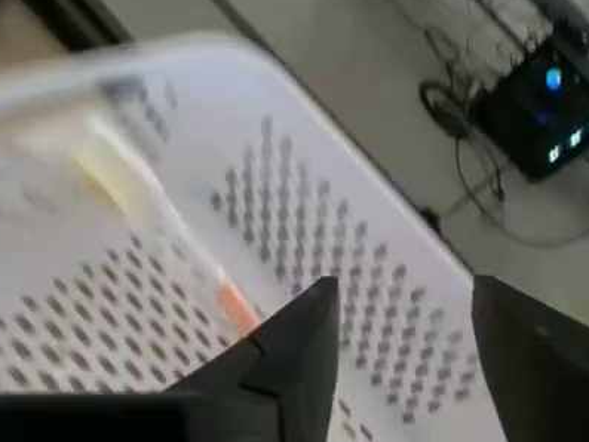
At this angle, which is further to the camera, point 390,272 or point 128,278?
point 128,278

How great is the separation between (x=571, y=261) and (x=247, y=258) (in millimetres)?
2038

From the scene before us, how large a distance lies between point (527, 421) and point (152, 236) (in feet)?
0.577

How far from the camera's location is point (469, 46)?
96.11 inches

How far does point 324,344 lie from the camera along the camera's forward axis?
0.082 meters

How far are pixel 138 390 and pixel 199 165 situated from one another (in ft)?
0.306

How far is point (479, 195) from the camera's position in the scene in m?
1.821

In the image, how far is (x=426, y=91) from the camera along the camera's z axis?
202.7cm

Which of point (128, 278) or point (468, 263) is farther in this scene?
point (468, 263)

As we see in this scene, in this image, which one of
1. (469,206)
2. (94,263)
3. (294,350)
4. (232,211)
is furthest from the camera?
(469,206)

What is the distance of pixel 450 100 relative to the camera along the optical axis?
6.824 ft

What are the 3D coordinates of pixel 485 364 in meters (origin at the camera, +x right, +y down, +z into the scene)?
(0.039, 0.029, 0.093)

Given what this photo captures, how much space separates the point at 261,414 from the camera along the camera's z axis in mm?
51

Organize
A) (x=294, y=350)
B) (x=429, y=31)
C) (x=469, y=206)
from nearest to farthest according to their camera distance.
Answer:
(x=294, y=350)
(x=469, y=206)
(x=429, y=31)

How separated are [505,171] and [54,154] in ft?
6.944

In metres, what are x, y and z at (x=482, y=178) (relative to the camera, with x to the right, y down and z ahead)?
(0.774, -0.174, 1.888)

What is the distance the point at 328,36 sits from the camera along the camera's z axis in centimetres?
191.6

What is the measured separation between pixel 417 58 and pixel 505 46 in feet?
1.744

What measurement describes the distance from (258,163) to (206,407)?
16.5cm

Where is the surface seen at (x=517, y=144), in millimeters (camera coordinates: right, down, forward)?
(1004, -346, 2051)

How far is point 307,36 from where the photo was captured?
185.0 centimetres

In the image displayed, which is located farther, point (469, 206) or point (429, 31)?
point (429, 31)

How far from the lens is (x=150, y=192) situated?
15.6 cm
